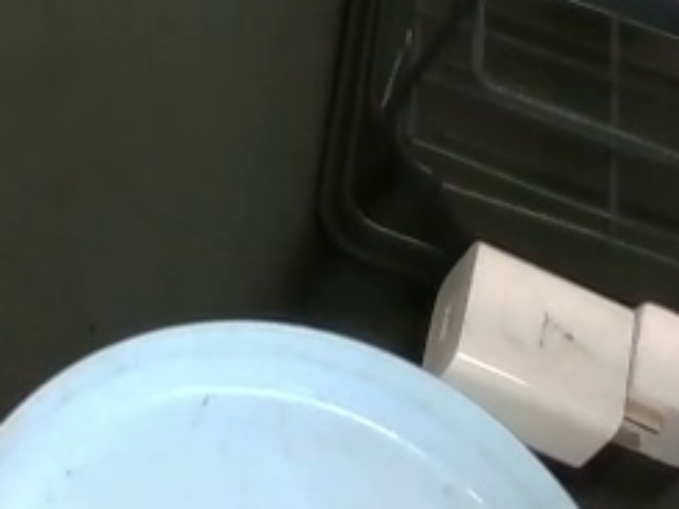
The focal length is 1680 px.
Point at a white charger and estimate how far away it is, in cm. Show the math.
Pixel: (582, 374)
Edge pixels: (552, 456), (608, 301)
Size in pixels = √((608 - 552)² + (456 - 301)²) = 165 px
Physical size ≈ 5.0 cm
Depth = focal length · physical size / size in pixels = 1680 · 5.0 / 165 = 50.9 cm
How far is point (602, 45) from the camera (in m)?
0.599
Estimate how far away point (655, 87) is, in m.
0.596
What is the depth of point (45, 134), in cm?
50.5
